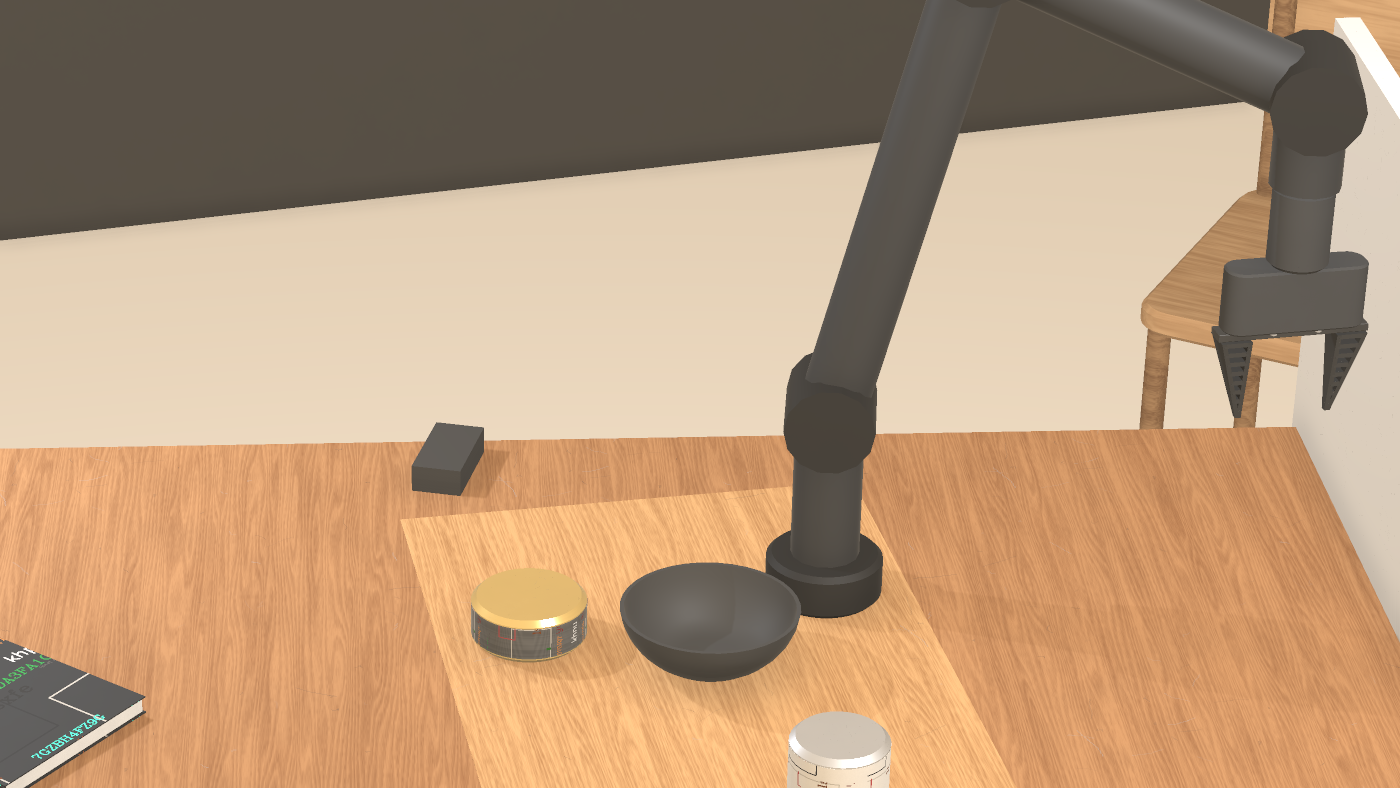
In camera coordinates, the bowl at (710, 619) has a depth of 2.7 metres.
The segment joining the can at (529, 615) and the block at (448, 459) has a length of 0.3 metres.
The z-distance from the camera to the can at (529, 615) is 2.7 metres.
